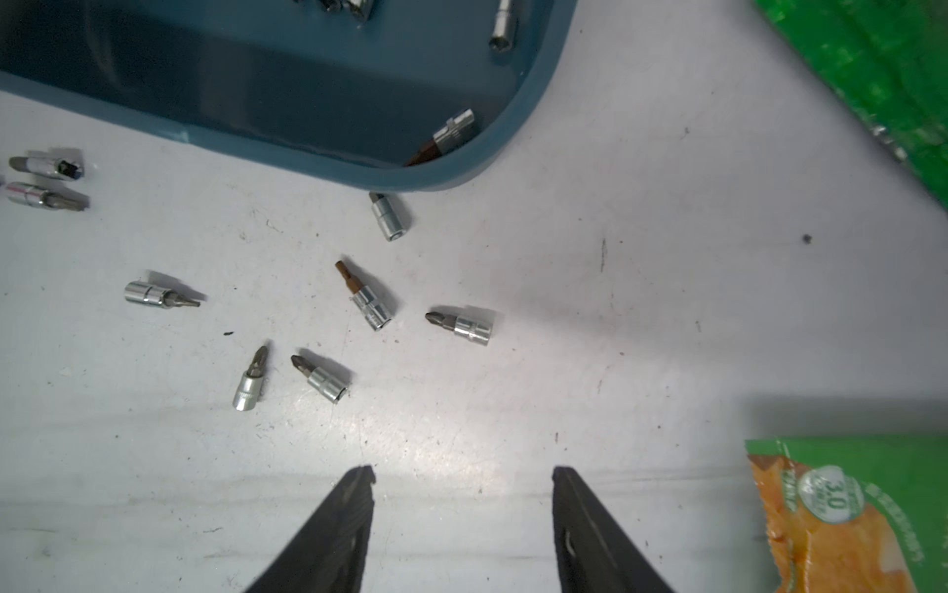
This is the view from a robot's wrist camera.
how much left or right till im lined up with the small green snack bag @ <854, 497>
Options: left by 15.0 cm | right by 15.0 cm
right by 15.0 cm
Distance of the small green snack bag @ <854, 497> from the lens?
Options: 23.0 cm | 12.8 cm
12.8 cm
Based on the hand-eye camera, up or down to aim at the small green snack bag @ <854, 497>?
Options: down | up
down
